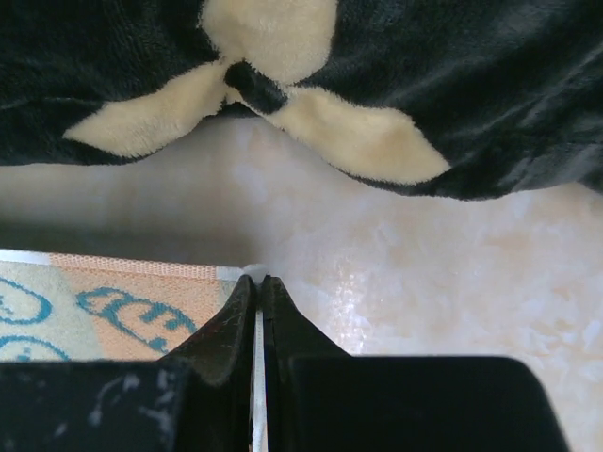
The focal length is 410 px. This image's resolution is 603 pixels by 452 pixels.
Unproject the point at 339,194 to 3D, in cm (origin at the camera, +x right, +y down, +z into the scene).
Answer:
(2.1, -1.7, 22.8)

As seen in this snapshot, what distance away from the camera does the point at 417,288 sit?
0.756 feet

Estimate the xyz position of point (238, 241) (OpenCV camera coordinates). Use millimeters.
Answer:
(-35, 9, 222)

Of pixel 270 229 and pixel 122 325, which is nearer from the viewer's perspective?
pixel 122 325

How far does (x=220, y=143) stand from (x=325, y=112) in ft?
0.285

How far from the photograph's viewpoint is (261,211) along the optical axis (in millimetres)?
223

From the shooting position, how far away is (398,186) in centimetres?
17.5

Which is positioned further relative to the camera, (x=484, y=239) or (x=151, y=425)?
(x=484, y=239)

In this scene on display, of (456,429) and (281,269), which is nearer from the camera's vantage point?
(456,429)

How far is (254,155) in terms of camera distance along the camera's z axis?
22.4cm

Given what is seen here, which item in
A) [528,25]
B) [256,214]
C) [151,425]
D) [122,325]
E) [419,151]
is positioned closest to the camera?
[151,425]

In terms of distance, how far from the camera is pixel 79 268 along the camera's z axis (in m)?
0.173

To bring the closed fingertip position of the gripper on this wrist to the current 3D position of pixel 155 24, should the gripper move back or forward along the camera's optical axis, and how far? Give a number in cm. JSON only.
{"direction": "back", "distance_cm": 4.0}

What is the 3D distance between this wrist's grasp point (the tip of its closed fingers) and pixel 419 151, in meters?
0.078

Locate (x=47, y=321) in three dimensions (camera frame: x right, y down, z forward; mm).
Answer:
(-124, 47, 190)

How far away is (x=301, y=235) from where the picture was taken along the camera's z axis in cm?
22.5

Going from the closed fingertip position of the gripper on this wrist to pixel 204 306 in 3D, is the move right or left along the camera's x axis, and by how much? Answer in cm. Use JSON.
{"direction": "left", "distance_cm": 2.7}

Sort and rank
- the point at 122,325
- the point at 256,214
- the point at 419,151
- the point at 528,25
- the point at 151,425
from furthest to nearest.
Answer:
the point at 256,214, the point at 122,325, the point at 419,151, the point at 528,25, the point at 151,425

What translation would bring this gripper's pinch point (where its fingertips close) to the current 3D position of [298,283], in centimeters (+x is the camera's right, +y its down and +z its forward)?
(1.1, 1.0, 7.6)

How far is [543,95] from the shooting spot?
13.3cm

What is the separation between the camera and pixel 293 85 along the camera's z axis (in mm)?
146

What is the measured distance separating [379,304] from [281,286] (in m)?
0.112

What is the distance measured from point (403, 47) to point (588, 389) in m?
0.230

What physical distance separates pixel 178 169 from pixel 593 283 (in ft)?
0.795

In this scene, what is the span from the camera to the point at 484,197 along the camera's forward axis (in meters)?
0.181

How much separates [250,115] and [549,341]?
0.208 meters

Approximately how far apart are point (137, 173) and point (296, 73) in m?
0.123
